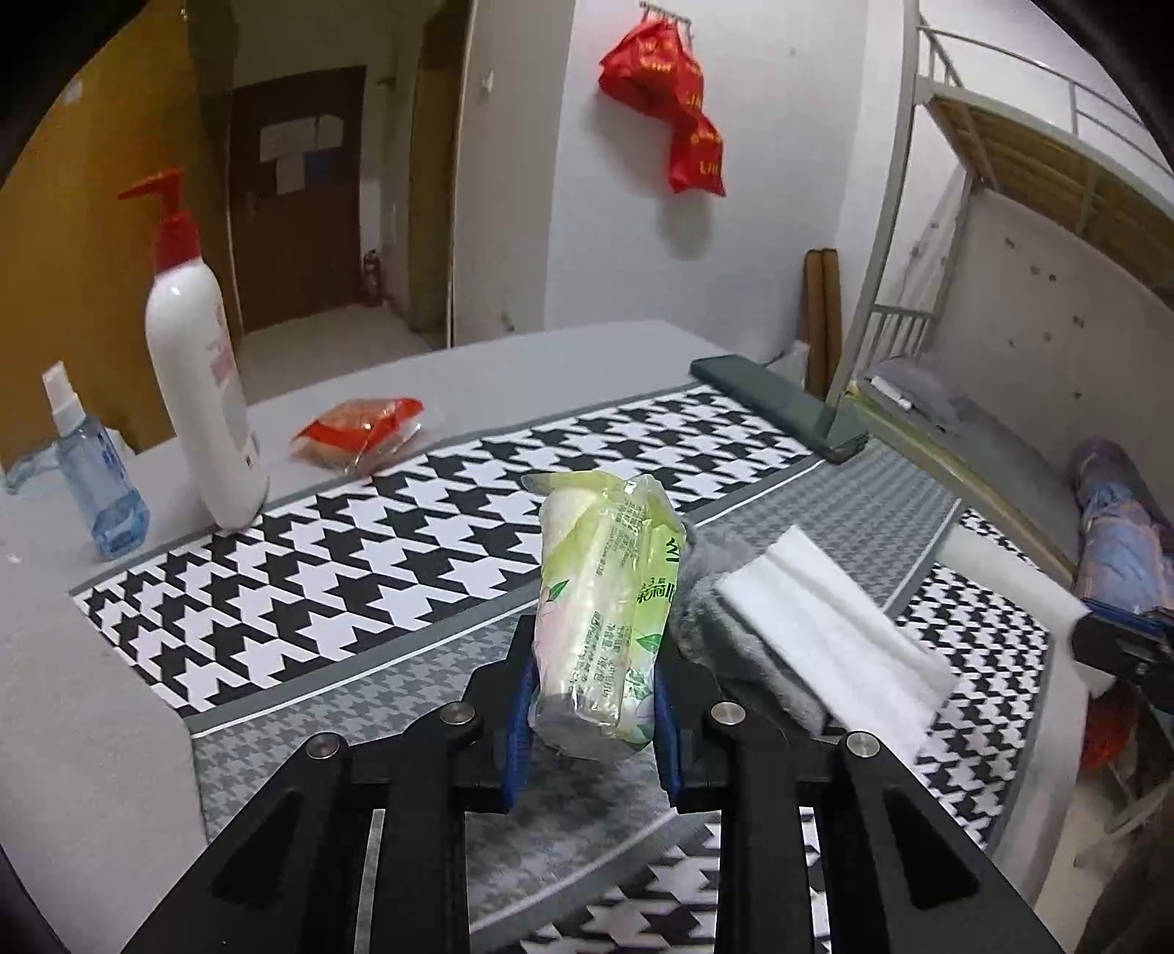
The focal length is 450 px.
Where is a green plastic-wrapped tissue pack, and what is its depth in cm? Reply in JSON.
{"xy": [608, 616], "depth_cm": 10.0}
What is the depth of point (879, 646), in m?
0.164
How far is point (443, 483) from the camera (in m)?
0.246
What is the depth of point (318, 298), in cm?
276.0
